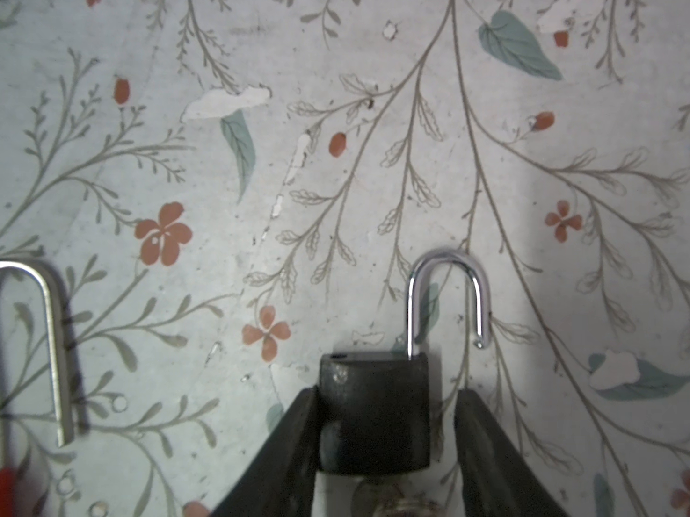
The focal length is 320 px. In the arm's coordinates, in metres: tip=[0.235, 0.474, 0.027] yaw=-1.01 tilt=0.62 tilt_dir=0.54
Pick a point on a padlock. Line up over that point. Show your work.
Padlock: at (372, 385)
Where the gripper would land: (385, 407)
Gap right in the image ~ -0.004 m
Gap up in the image ~ 0.008 m
Image right, in the arm's axes = (cos(yaw), sin(yaw)) = (cos(-1.01), sin(-1.01)) = (0.532, -0.847)
Image up, in the arm's axes = (-sin(yaw), cos(yaw)) = (0.847, 0.532)
Move = gap right * image right + gap up * image up = -0.004 * (0.532, -0.847) + 0.008 * (0.847, 0.532) = (0.005, 0.008) m
New position = tip + move = (0.235, 0.474) + (0.005, 0.008) = (0.240, 0.482) m
Distance to move = sqrt(0.005**2 + 0.008**2) = 0.009 m
Lined up to begin with (within 0.02 m)? 0.009 < 0.02, so yes
